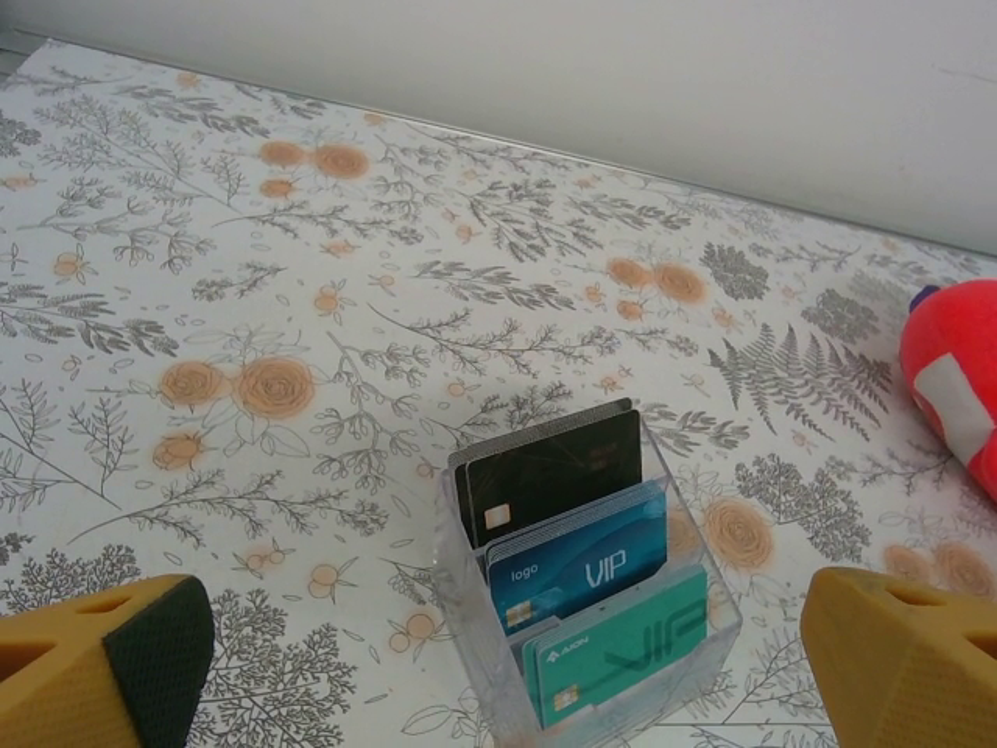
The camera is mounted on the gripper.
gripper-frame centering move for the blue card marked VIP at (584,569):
right by 1 inch; down by 4 inches
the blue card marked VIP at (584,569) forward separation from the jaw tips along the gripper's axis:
5 inches
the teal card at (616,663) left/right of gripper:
right
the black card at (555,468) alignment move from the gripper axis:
right by 1 inch / down by 3 inches
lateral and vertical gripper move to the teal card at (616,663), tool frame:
right by 2 inches, down by 5 inches
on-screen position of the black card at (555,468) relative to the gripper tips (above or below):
above
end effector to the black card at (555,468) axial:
6 inches
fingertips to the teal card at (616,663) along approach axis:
4 inches
